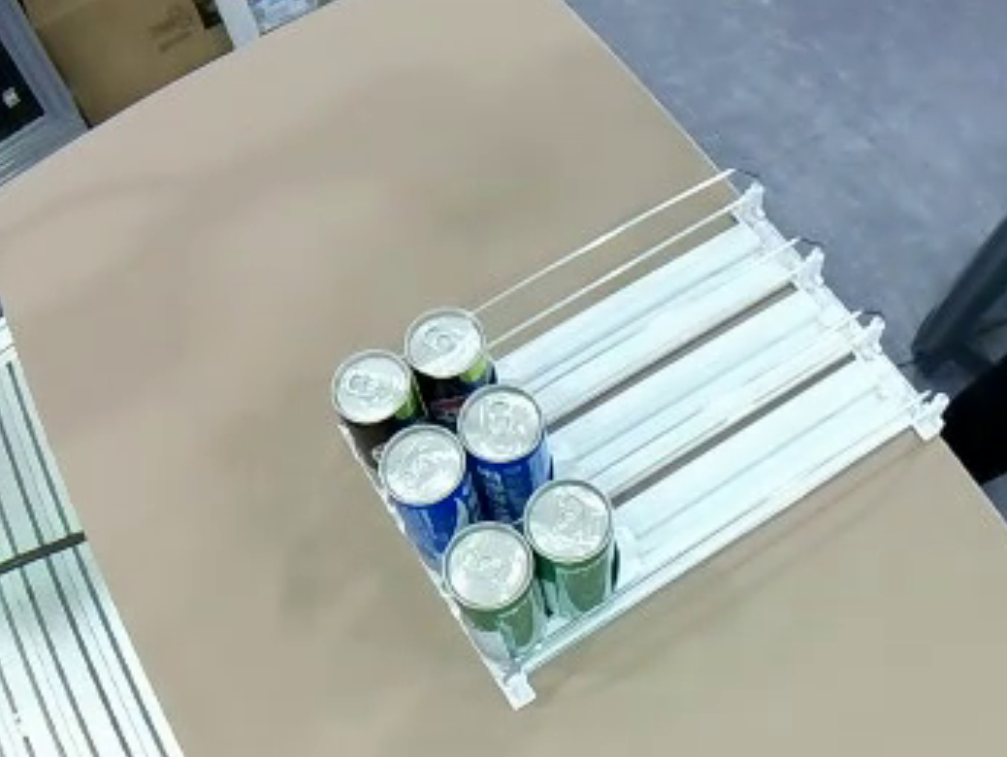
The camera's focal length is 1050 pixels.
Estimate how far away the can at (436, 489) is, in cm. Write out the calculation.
Physical span ≈ 4.6 cm
Edges: (398, 509), (468, 473)
Span in pixels = √((468 − 398)² + (509 − 473)²) = 79 px
Depth = focal length × physical span / span in pixels = 1050 × 4.6 / 79 = 61.1 cm
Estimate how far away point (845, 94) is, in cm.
197.8
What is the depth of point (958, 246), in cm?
186.8
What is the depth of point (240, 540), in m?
0.747
